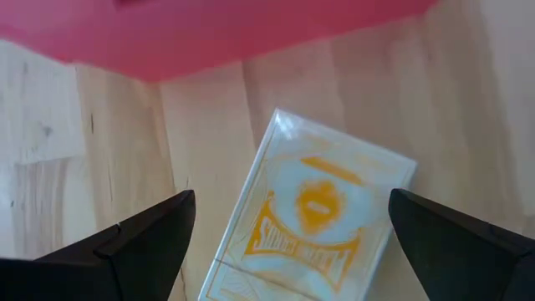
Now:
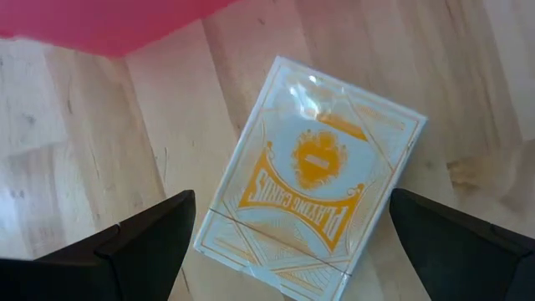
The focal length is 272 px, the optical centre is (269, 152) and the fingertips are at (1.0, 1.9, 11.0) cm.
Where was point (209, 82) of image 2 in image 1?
[240, 120]
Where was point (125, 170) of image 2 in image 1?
[141, 196]
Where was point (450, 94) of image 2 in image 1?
[462, 162]
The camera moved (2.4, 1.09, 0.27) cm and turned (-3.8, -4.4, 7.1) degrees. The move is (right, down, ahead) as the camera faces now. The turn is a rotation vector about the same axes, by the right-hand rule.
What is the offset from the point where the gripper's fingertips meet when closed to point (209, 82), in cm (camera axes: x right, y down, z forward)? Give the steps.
In image 1: (240, 120)
Lens distortion: small
With the camera's turn undone = (240, 120) rotated by (3.8, 4.4, -7.1) degrees = (256, 104)
Shift in x = 256 - 209 = 47 px
Pixels from centre = 256 - 269 = -13 px
Depth = (focal length * move right - pixels from centre * move ahead) / shift = (272 * 2.4 - (-13) * 0.27) / 47 = (652.8 - (-3.51)) / 47 = 656.31 / 47 = 14.0 cm
Right of the camera = (x - centre x) * depth / focal length = (209 - 269) * 14.0 / 272 = -3.1 cm
Down from the camera = (y - centre y) * depth / focal length = (82 - 152) * 14.0 / 272 = -3.6 cm
From the fingertips = (right, down, depth) - fingertips = (-3.1, -3.6, 14.0) - (1.0, 1.9, 11.0) = (-4.1, -5.5, 3.0) cm
Would closing now pinch that exact spot? no
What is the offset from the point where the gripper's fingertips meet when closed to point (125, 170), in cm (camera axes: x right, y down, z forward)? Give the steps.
In image 1: (141, 196)
Lens distortion: small
With the camera's turn undone = (141, 196) rotated by (3.8, 4.4, -7.1) degrees = (172, 190)
Shift in x = 172 - 125 = 47 px
Pixels from centre = 172 - 269 = -97 px
Depth = (focal length * move right - pixels from centre * move ahead) / shift = (272 * 2.4 - (-97) * 0.27) / 47 = (652.8 - (-26.19)) / 47 = 678.99 / 47 = 14.4 cm
Right of the camera = (x - centre x) * depth / focal length = (125 - 269) * 14.4 / 272 = -7.6 cm
Down from the camera = (y - centre y) * depth / focal length = (170 - 152) * 14.4 / 272 = 1.0 cm
From the fingertips = (right, down, depth) - fingertips = (-7.6, 1.0, 14.4) - (1.0, 1.9, 11.0) = (-8.6, -0.9, 3.4) cm
Would closing now pinch that exact spot? no
